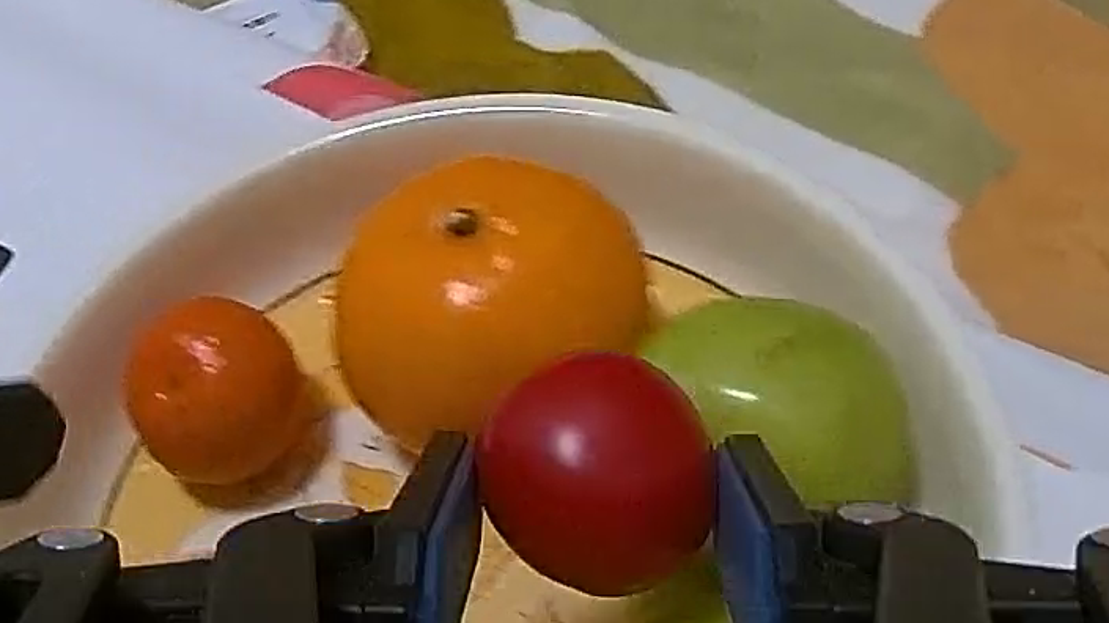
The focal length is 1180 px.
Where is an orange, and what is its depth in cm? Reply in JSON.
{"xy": [494, 271], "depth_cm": 20.8}
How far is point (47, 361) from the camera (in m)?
0.23
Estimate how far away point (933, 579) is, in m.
0.09
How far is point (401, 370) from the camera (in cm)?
21.3
